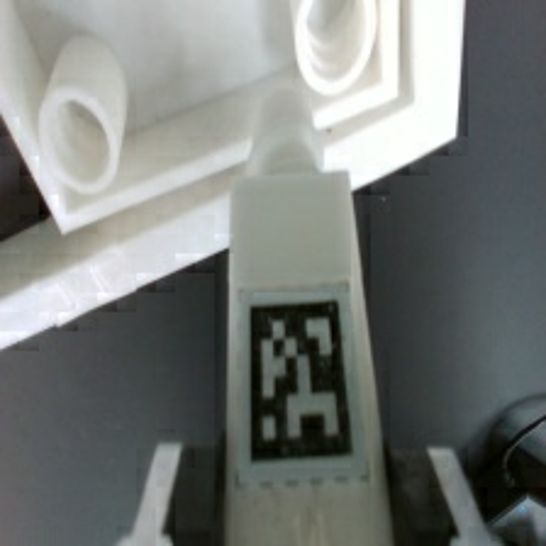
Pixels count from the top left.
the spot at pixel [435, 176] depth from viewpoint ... 23cm
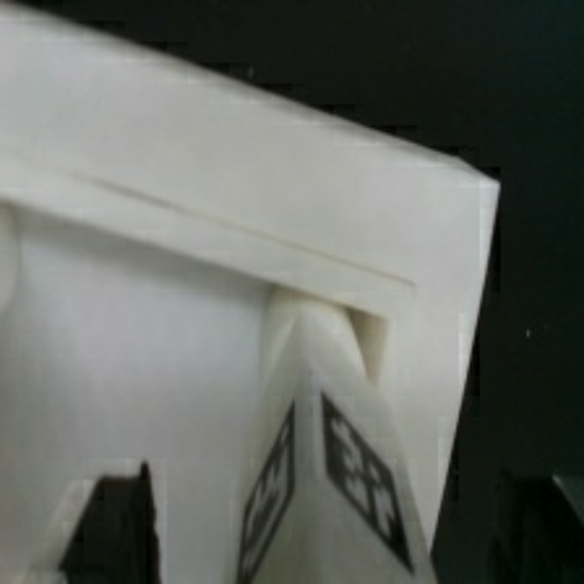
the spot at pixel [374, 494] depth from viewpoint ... 8cm
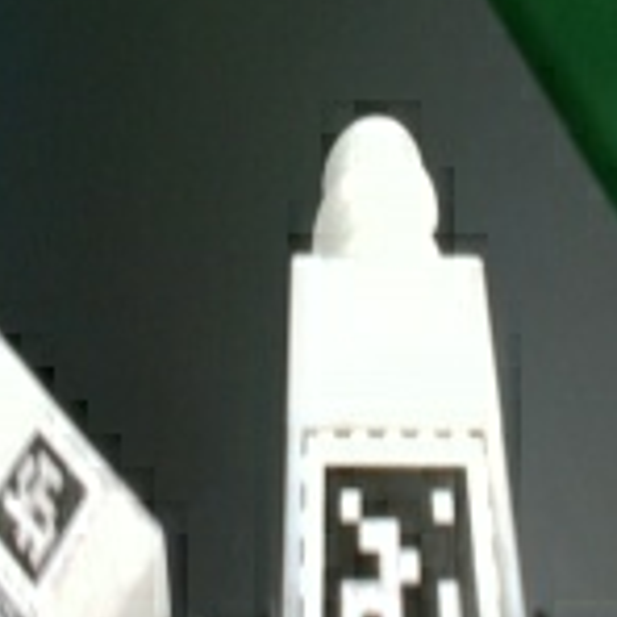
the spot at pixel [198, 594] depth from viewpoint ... 21cm
